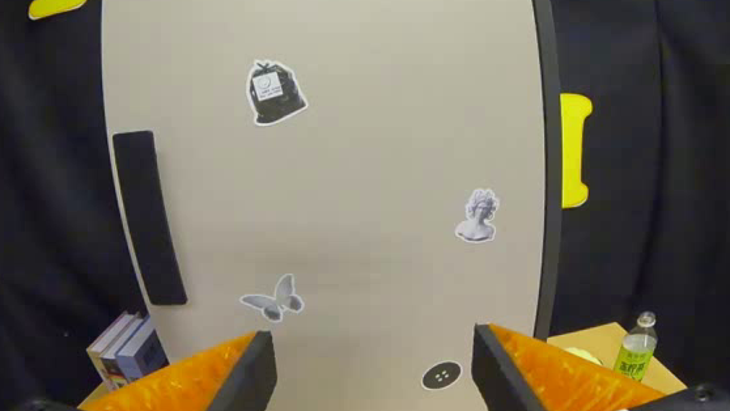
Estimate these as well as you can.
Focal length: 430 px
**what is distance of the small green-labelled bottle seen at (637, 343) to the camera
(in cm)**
About 60.0cm from the camera.

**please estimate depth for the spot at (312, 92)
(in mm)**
I'd say 312mm.

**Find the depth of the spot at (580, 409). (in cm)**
Maybe 9.2cm.

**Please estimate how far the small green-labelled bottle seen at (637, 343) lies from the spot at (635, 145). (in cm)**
The distance is about 65.1cm.

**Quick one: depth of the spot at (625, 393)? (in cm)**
9.3cm.

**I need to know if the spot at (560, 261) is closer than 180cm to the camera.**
yes

